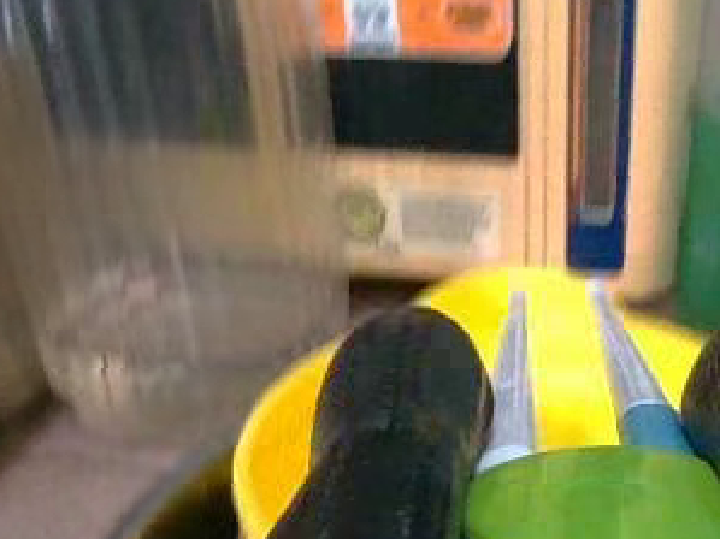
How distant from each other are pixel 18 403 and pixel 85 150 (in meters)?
0.074

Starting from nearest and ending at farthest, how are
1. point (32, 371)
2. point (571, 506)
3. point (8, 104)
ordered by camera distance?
point (571, 506) → point (8, 104) → point (32, 371)

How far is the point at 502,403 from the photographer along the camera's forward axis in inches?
4.08

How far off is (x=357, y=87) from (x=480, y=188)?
0.046m

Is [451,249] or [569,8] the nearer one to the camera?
[569,8]

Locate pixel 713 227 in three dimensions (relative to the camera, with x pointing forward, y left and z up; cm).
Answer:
(27.6, -10.4, 1.3)

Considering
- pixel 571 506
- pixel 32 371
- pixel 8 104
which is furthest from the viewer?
pixel 32 371

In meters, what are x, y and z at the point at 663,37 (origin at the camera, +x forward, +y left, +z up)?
(0.259, -0.082, 0.064)

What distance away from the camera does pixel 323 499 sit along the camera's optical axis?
0.072 m

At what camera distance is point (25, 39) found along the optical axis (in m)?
0.241

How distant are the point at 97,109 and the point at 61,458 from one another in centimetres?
9.6

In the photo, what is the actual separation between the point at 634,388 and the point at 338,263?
204 mm

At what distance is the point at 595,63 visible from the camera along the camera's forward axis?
26.6 centimetres

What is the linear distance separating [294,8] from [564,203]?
0.094 m

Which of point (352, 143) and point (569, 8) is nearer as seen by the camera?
point (569, 8)

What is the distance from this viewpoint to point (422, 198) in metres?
0.299

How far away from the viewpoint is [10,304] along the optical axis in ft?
0.881

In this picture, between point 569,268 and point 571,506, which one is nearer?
point 571,506

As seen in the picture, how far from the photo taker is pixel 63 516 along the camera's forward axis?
256 millimetres

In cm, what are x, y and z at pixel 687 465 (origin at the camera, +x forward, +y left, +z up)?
(8.3, -2.9, -1.7)

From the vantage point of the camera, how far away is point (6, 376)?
0.890 ft

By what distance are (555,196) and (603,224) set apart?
0.056ft

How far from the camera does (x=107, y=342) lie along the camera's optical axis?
0.278 m
